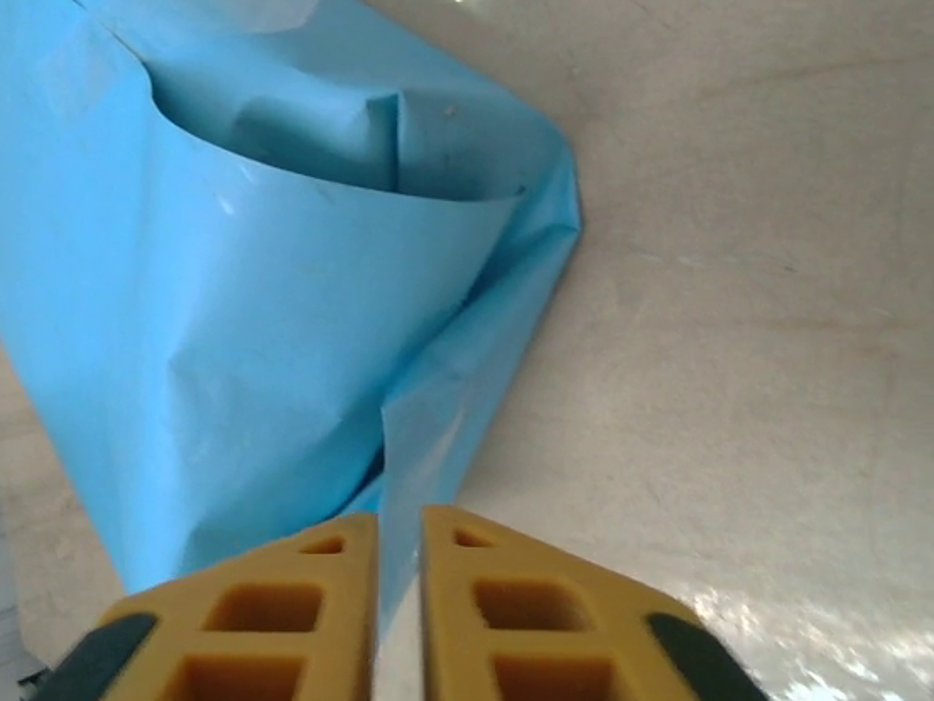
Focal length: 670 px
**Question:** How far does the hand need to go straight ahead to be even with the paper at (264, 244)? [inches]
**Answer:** 1.4 in

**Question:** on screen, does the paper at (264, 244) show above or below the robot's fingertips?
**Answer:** above

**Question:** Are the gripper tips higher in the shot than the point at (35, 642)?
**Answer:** yes

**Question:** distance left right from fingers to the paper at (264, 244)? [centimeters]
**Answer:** 2.3 cm to the left

